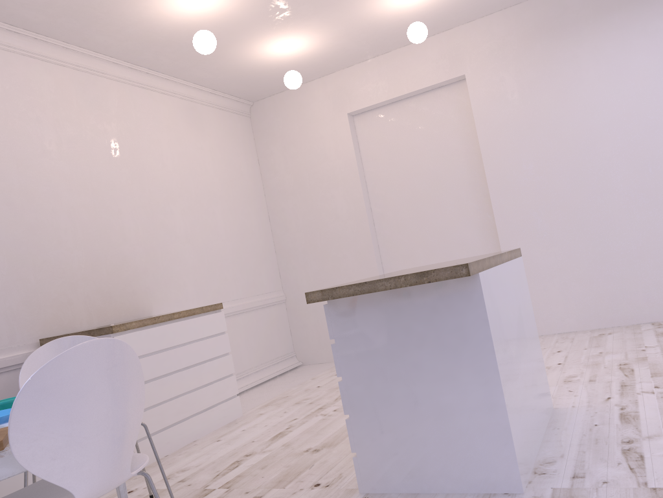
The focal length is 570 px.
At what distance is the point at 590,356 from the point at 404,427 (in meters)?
2.28

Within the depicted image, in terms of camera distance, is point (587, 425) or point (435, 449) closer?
point (435, 449)

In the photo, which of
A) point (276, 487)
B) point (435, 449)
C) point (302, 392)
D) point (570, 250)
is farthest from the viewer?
point (570, 250)

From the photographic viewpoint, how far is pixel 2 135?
12.2 ft

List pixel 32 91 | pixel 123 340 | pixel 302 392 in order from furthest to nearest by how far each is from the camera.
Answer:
pixel 302 392 > pixel 32 91 > pixel 123 340

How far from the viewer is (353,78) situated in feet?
19.1

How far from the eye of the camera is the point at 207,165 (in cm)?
556

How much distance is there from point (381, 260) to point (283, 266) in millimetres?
1110

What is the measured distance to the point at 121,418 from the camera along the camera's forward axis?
1589 mm

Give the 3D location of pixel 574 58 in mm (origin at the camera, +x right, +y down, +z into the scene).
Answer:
(2077, -1624, 4906)

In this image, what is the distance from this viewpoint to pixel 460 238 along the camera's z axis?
5.56 metres

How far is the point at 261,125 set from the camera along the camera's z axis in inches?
250

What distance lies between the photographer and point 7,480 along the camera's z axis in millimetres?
2594

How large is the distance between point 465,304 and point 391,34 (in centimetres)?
379

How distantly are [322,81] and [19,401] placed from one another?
5.10 metres

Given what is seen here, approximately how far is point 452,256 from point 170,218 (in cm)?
267

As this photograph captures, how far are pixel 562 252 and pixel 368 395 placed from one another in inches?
132

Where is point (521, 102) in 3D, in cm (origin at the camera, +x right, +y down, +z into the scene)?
(169, -131, 512)

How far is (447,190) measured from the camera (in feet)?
18.4

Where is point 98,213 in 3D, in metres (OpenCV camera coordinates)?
(-1.74, -0.26, 4.28)

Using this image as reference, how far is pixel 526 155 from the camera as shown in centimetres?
512

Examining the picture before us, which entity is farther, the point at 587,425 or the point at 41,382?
the point at 587,425

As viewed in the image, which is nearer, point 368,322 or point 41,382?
point 41,382
